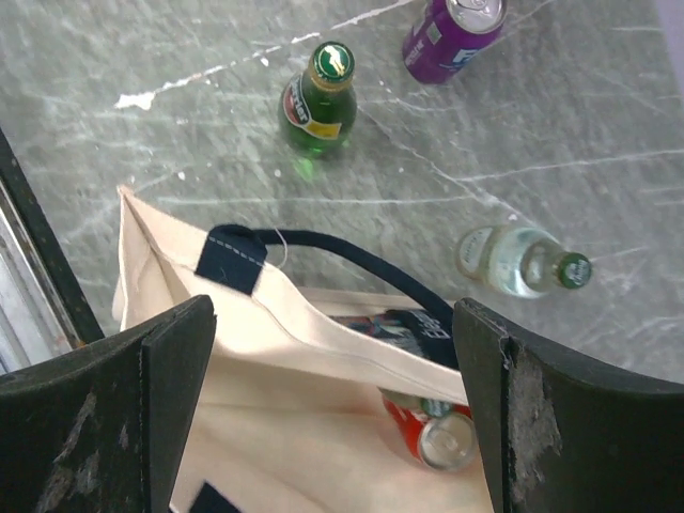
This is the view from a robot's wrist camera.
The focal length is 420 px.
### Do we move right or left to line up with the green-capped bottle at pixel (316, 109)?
left

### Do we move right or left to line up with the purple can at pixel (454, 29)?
right

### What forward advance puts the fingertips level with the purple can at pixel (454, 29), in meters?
~0.275 meters

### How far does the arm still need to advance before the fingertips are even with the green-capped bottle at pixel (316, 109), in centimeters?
~18.6 centimeters

